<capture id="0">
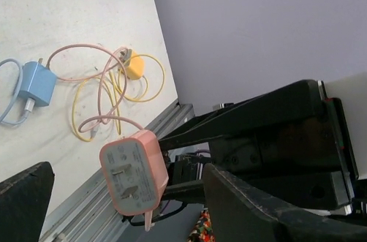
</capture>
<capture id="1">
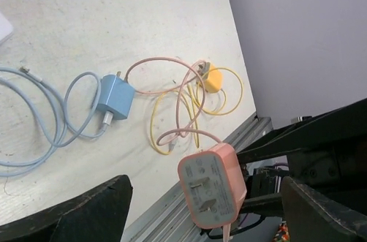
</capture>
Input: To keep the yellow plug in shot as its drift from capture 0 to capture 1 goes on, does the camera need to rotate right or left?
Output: right
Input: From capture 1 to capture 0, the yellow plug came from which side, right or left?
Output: right
